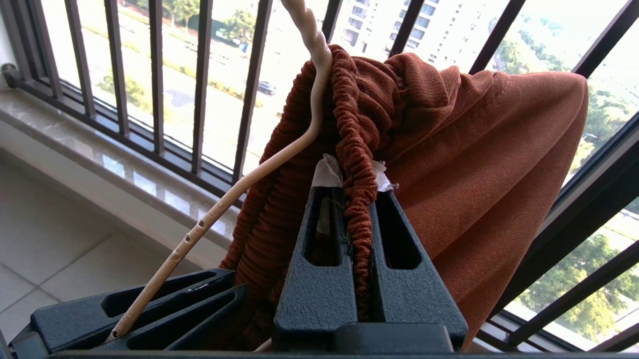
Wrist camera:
Now find how far pixel 538,279 is from pixel 510,319. [millimetres] Roughly is fine. Number only. 116
distance camera pixel 573,333
[millimetres] Roughly is fine. Number only. 727
What is the depth value of pixel 538,279 in millimetres? Roughly is fine. Number only. 723
how far away is pixel 576,334 from the camera in this shot
[millimetres] Roughly is fine. Number only. 727
farther from camera: pixel 547,334 than pixel 130,278? Reply YES or NO. NO
Along the viewing direction, how far away is pixel 510,319 in millimetres? Roughly is fine. Number only. 751
